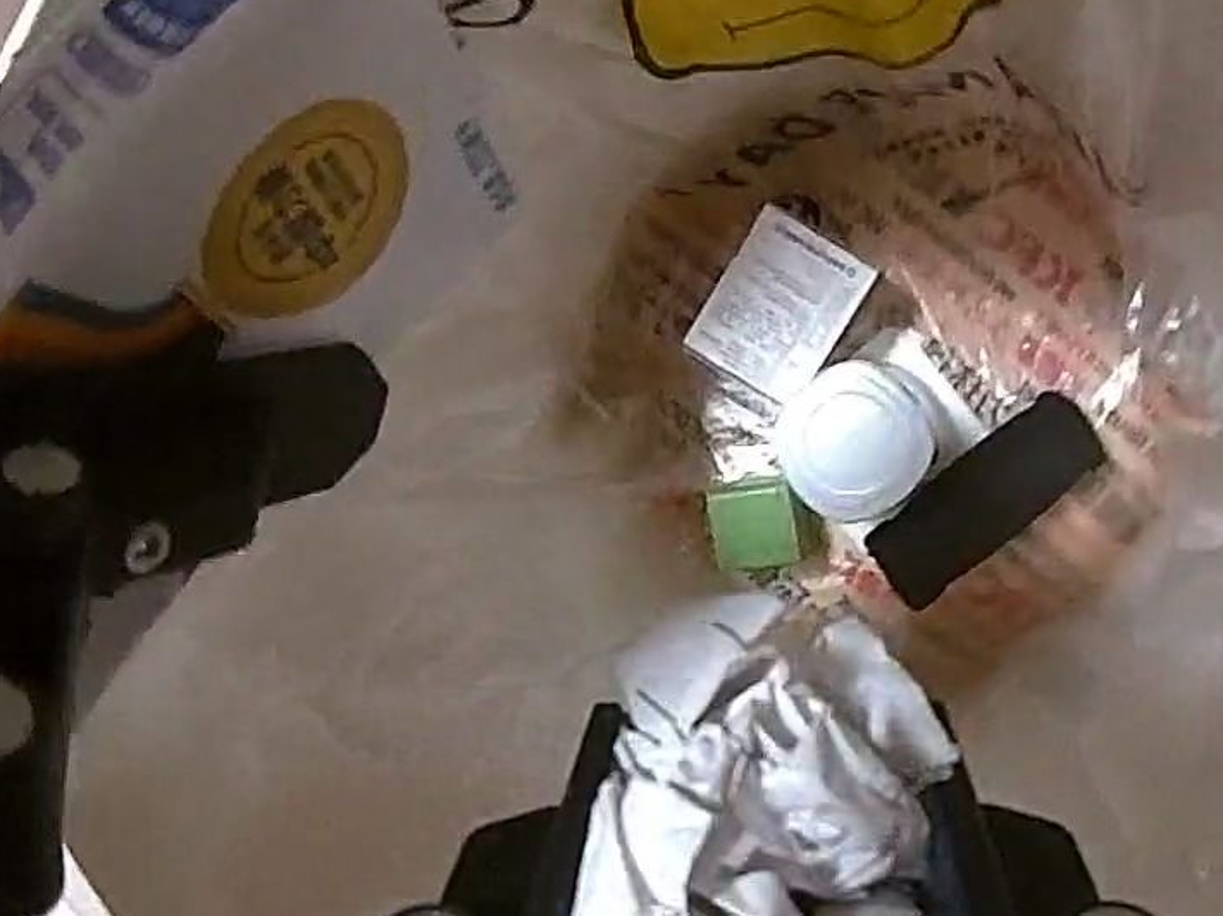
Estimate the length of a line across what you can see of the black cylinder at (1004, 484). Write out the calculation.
Actual size ≈ 8.7 cm
Endpoints: (884, 575), (1089, 421)
Size in pixels = √((1089 − 884)² + (575 − 421)²) = 256 px
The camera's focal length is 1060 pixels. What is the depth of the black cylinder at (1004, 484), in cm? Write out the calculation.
Depth = focal length × actual size ÷ size in pixels = 1060 × 8.7 ÷ 256 = 36.0 cm
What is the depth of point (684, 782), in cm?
9.1
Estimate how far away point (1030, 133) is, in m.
0.303
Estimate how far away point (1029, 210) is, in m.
0.343
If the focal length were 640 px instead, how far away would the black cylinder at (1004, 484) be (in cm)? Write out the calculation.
Depth = focal length × actual size ÷ size in pixels = 640 × 8.7 ÷ 256 = 21.8 cm
